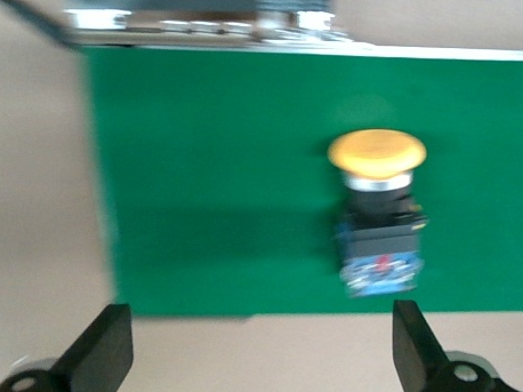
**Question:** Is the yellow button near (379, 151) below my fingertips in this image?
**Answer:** no

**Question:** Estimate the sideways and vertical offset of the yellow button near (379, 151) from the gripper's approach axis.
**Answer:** right by 5.1 cm, then up by 5.5 cm

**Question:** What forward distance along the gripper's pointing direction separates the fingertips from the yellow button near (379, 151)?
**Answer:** 4.7 cm

